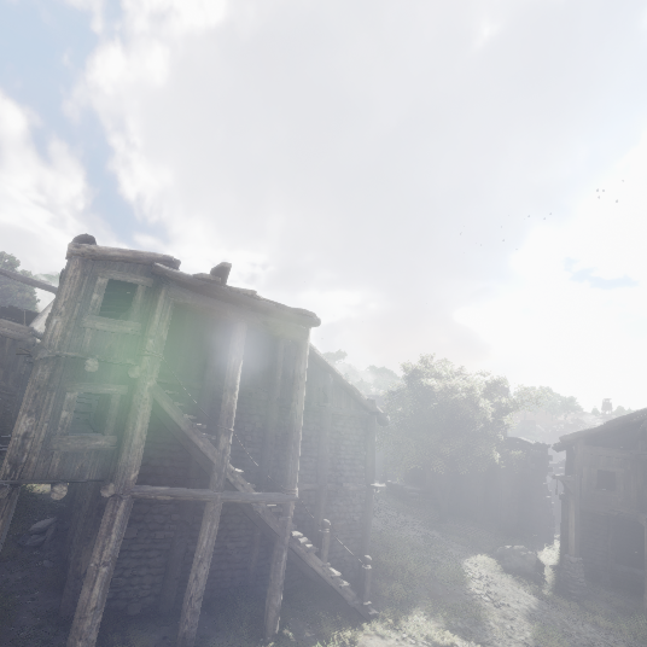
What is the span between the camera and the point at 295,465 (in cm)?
1138

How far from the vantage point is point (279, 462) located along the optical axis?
13537mm

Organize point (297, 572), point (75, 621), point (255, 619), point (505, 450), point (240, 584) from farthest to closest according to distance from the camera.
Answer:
point (505, 450)
point (297, 572)
point (240, 584)
point (255, 619)
point (75, 621)

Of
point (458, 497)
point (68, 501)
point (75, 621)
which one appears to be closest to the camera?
point (75, 621)

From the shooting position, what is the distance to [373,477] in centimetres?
1559

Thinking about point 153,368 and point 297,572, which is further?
point 297,572

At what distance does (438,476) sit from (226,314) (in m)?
28.2

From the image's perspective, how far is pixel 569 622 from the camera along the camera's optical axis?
46.4 ft

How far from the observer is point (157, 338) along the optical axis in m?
9.67

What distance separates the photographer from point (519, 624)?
525 inches

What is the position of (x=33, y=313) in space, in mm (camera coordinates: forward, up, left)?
(24945, 604, 19423)

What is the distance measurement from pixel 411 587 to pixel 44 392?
14.3 m

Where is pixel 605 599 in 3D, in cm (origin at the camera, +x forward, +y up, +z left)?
(1704, -1224, -1240)

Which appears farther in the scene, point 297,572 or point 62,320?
point 297,572

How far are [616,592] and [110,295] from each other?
25823mm

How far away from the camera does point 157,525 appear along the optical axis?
10878mm

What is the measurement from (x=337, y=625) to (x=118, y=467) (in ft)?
27.6

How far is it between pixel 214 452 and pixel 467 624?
1072 cm

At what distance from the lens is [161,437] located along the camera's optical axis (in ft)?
37.4

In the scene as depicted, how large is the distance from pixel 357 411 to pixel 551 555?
18122 millimetres

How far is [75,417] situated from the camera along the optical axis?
14.1 meters

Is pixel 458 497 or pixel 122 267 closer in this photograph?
pixel 122 267

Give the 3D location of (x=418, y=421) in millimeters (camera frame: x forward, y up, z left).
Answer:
(26422, -6832, -6420)
